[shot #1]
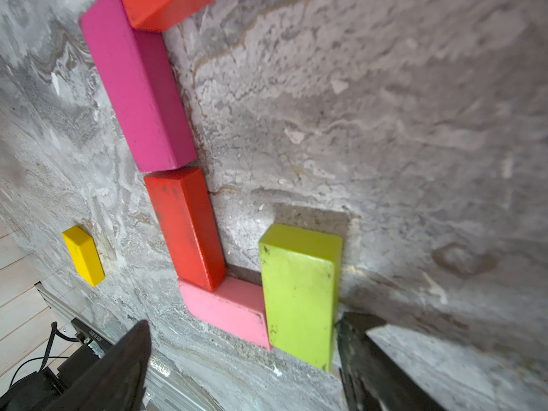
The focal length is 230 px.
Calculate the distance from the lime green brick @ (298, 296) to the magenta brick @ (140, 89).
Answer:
10 cm.
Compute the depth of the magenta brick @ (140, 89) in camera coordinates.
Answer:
8 cm.
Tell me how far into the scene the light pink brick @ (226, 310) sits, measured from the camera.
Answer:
12 cm.
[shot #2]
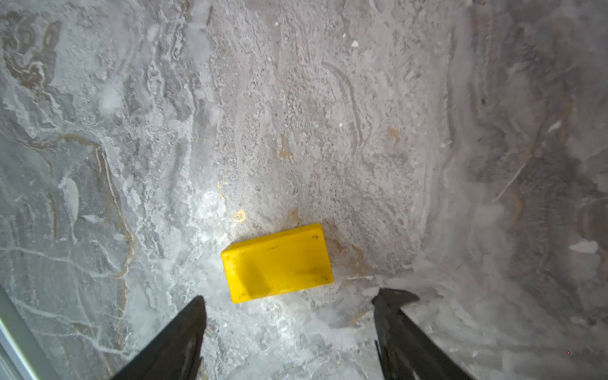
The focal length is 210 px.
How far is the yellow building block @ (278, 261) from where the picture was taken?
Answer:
12 cm.
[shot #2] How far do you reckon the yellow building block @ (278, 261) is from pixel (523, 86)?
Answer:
16 cm.
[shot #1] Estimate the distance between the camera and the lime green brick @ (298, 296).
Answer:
10 cm.
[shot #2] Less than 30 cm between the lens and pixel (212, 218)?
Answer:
Yep.
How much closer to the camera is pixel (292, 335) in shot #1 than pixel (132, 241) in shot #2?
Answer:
3 cm.
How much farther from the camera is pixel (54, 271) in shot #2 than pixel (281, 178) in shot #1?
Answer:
6 cm.
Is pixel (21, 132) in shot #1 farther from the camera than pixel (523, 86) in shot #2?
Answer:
Yep.
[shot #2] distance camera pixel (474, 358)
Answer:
12 cm.
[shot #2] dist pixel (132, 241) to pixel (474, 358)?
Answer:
22 cm.
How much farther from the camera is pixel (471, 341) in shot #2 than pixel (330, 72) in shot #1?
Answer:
5 cm.
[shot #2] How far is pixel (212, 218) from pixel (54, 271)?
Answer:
13 cm.
